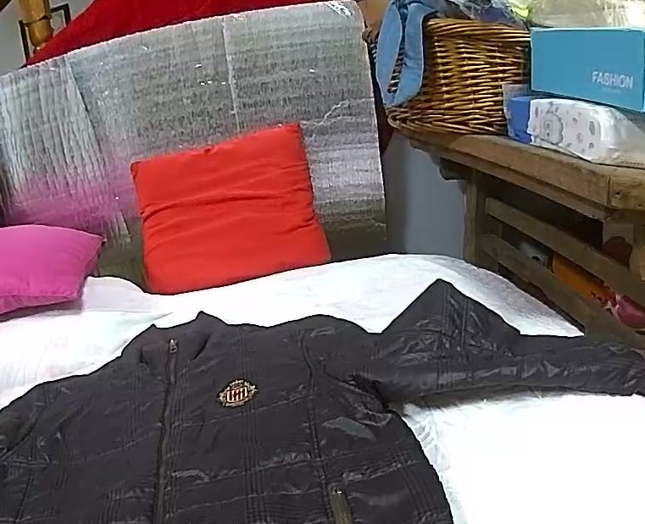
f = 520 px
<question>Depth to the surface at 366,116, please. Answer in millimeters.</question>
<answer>1284 millimeters.</answer>
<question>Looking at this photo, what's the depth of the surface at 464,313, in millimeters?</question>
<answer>646 millimeters.</answer>
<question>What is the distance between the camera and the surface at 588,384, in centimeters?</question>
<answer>57.3 centimeters.</answer>
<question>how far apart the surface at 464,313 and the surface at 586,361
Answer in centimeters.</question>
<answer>17.0 centimeters.</answer>
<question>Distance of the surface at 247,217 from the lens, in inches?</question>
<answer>45.2 inches.</answer>
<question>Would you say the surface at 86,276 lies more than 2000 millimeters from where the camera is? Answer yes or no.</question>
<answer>No.</answer>
